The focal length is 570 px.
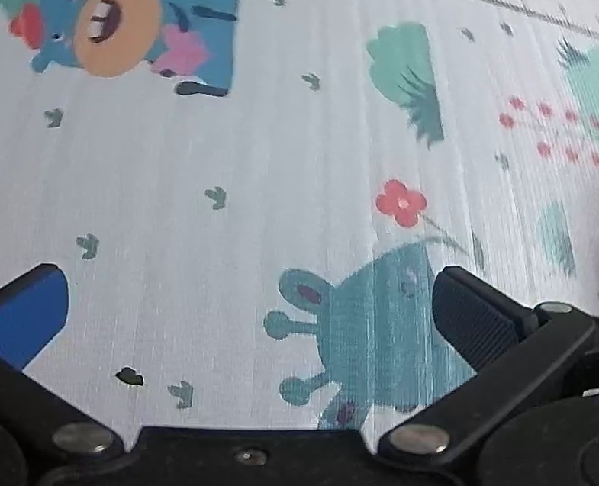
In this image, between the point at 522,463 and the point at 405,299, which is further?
the point at 405,299

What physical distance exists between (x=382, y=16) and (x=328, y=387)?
505 millimetres

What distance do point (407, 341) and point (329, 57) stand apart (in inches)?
14.01

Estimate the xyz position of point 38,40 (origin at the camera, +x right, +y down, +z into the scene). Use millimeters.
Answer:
(-300, -225, 574)

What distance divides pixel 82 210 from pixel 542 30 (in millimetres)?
760

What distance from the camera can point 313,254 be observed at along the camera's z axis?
1.836 ft

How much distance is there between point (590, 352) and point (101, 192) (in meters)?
0.501

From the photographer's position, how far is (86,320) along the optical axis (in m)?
0.471

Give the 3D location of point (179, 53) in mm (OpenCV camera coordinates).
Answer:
(-138, -217, 619)

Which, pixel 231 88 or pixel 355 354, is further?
pixel 231 88

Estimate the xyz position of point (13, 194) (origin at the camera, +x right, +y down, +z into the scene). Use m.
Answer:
(-0.273, -0.039, 0.497)

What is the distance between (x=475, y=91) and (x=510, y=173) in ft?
0.420

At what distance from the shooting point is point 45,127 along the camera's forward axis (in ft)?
1.753

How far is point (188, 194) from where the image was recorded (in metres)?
0.548

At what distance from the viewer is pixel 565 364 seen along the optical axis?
0.084 meters

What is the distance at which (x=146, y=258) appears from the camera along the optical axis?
51.1cm

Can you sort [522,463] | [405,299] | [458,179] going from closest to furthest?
[522,463] < [405,299] < [458,179]

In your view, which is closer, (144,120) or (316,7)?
(144,120)

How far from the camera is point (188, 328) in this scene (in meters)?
0.495

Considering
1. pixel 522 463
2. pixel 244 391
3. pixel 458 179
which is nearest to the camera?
pixel 522 463

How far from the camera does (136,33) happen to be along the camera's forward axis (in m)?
0.615

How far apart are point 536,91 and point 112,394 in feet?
2.240

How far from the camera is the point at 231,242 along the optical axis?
0.541m
